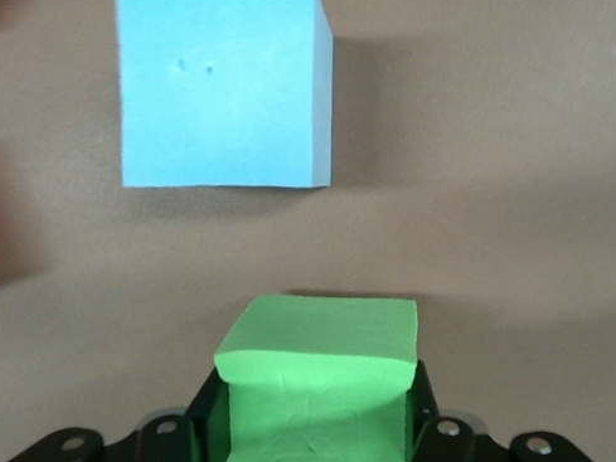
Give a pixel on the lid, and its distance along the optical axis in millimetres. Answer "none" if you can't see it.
none

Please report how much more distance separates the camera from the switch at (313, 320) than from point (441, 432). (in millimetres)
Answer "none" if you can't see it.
none

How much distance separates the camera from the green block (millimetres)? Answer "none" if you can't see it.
Approximately 141 mm

